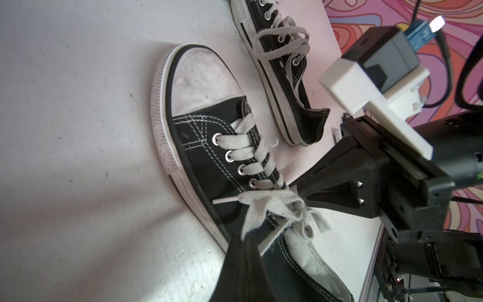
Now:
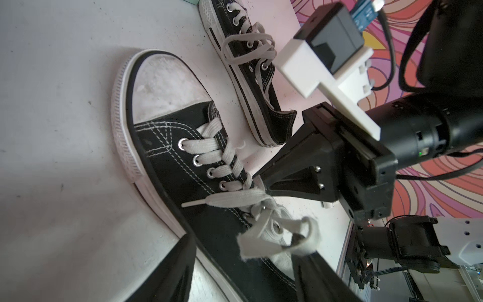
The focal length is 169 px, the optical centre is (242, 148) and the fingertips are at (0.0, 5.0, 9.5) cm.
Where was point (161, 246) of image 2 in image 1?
[192, 239]
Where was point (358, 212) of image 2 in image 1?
[404, 232]
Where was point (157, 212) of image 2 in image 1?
[190, 205]
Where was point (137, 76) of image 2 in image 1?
[177, 69]
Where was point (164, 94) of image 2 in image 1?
[201, 88]
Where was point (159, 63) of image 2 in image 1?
[197, 57]
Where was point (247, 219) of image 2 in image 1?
[276, 219]
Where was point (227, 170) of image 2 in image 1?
[259, 168]
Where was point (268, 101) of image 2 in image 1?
[297, 98]
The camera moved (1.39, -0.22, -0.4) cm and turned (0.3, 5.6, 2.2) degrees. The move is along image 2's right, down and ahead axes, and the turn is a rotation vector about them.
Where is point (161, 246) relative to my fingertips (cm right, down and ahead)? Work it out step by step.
Same point in image 1: (192, 239)
Lens distortion: small
Without the rotation = (192, 239) rotated by (-0.3, -5.6, -2.2) degrees = (177, 245)
Parallax in x = 177 - 161 = 16 px
Pixels from centre = 177 - 242 = -65 px
Depth = (focal length * move right - pixels from centre * move ahead) / parallax = (169 * 1.39 - (-65) * (-0.4)) / 16 = (234.91 - 26) / 16 = 208.91 / 16 = 13.1 cm
Right of the camera ~ -6.3 cm
Down from the camera ~ 7.2 cm
From the fingertips = (right, down, depth) - fingertips = (-6.3, 7.2, 13.1) - (0.0, 5.0, 9.5) = (-6.3, 2.2, 3.6) cm
Between the fingers? no
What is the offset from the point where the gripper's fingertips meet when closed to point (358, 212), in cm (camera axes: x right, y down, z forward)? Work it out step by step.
Same point in image 1: (404, 232)
Lens distortion: small
Without the rotation = (404, 232) rotated by (-0.3, -5.6, -2.2) degrees = (378, 221)
Parallax in x = 378 - 358 = 20 px
Pixels from centre = 378 - 242 = 136 px
Depth = (focal length * move right - pixels from centre * move ahead) / parallax = (169 * 1.39 - 136 * (-0.4)) / 20 = (234.91 - (-54.4)) / 20 = 289.31 / 20 = 14.5 cm
Right of the camera ~ 10.1 cm
Down from the camera ~ 5.1 cm
From the fingertips = (right, down, depth) - fingertips = (10.1, 5.1, 14.5) - (0.0, 5.0, 9.5) = (10.1, 0.1, 5.0) cm
Between the fingers? no
